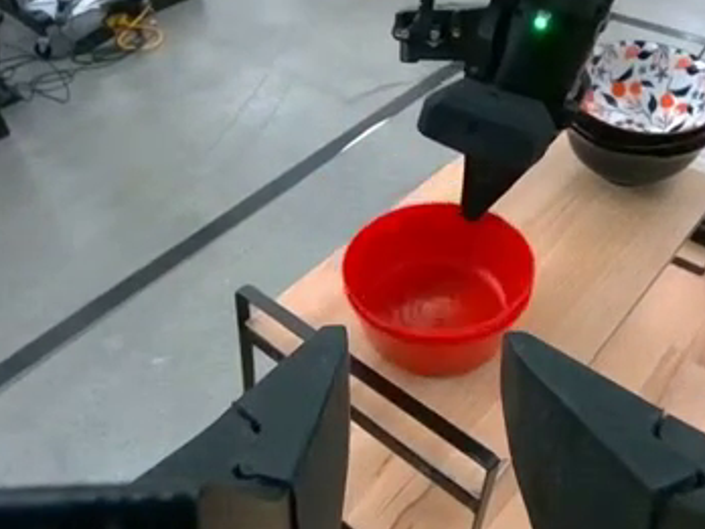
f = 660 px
Point column 300, row 128 is at a depth of 7.8 feet.
Seen from the camera, point column 11, row 450 lies at a depth of 5.0 feet.
The photo places point column 136, row 286 at a depth of 6.2 feet.
Point column 51, row 171 is more remote from the camera than point column 118, row 339 by 1.8 feet.
The camera sees point column 211, row 179 at a depth of 7.2 feet.
The distance from point column 136, row 286 to point column 300, row 128 is 2.8 feet.
Point column 94, row 153 sits 7.8 feet from the camera.
